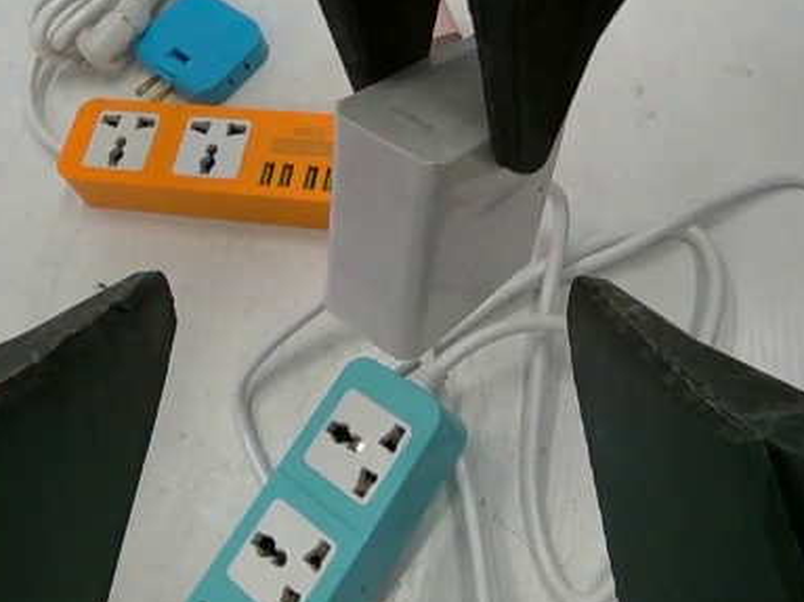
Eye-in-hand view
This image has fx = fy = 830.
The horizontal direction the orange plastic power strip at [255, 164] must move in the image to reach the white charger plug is right.
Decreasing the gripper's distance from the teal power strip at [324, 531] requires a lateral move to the left.
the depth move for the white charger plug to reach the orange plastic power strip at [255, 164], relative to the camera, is farther
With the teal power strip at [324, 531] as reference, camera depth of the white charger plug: closer.
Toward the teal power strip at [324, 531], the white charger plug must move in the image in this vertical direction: down.
